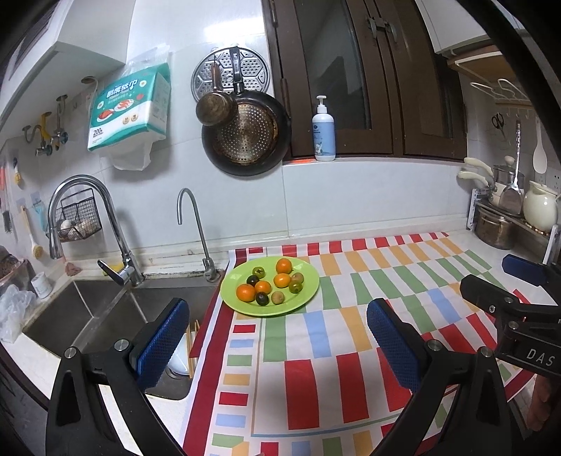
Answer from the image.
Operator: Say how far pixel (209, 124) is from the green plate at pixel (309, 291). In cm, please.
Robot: ~42.9 cm
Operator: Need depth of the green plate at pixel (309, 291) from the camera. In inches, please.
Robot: ~16.9 in
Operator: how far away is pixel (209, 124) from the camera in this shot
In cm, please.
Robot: ~42.5 cm
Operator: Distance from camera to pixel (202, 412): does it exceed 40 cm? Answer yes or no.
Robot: no
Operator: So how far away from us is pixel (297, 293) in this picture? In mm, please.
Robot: ~443 mm
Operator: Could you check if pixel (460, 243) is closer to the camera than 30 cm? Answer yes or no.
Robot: no
